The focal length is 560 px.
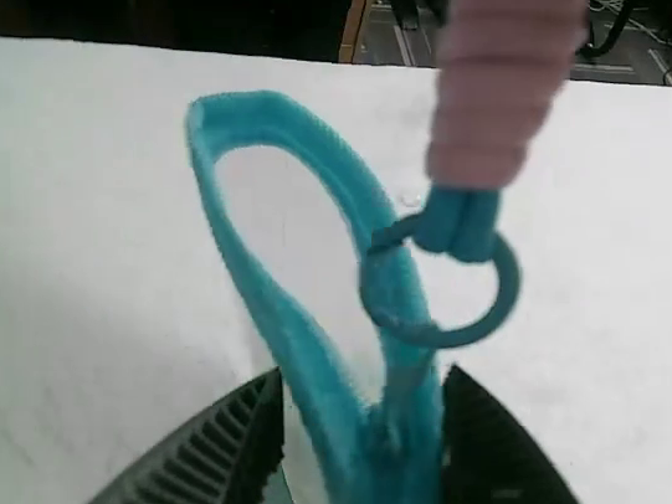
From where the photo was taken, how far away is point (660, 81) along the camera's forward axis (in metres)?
1.884

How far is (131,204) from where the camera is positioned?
375mm

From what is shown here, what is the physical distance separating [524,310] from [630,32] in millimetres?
2054

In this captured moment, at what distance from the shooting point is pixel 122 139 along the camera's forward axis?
404mm

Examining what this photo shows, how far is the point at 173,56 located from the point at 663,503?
45.4cm

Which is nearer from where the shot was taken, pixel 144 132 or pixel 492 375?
pixel 492 375

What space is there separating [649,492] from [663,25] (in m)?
2.197

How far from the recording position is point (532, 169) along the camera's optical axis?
434 mm

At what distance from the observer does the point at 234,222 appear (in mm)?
375

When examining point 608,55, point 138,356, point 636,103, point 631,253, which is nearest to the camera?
point 138,356

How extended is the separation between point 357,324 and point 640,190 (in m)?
0.248

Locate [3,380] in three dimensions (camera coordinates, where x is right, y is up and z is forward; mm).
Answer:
(-184, -71, 302)

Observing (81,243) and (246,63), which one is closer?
(81,243)

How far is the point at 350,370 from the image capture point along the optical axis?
1.078 ft

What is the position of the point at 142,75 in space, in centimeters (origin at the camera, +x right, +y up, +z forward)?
(-15.3, 13.9, 44.2)

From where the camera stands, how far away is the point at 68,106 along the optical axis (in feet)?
1.365

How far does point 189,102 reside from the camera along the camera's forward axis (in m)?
0.432
